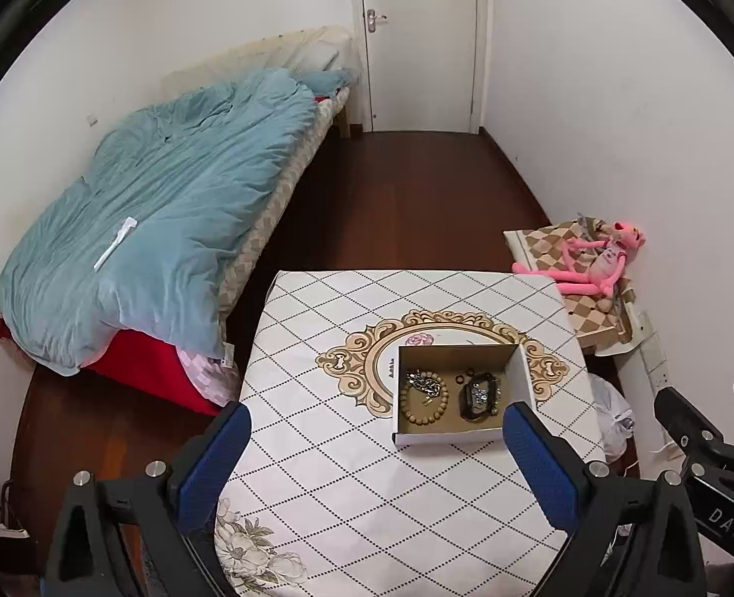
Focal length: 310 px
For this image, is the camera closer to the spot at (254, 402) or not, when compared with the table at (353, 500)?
No
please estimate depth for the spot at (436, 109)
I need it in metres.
That's 2.028 m.
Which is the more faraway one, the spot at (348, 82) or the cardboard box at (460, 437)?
That would be the spot at (348, 82).
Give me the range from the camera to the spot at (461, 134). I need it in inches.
Somewhere near 85.0 in.
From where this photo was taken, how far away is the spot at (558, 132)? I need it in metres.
Roughly 1.024 m.
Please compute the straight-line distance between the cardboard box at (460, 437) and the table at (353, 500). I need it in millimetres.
That's roughly 161 mm.
